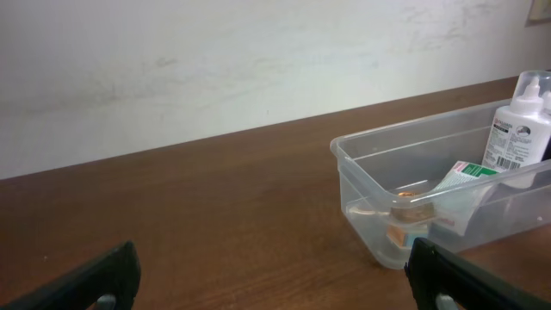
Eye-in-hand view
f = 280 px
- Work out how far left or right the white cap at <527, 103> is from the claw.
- 11.6 in right
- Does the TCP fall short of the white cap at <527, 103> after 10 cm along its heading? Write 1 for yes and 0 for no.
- 1
